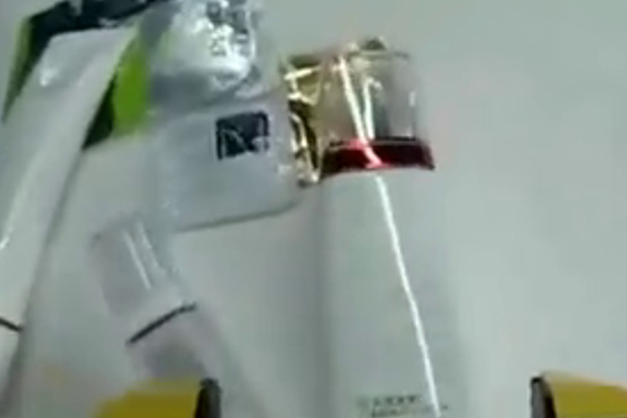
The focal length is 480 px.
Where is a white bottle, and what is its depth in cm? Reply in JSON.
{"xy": [394, 348], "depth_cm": 12.2}
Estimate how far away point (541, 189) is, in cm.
18.5
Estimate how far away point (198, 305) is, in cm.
16.6
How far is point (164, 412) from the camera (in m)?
0.082
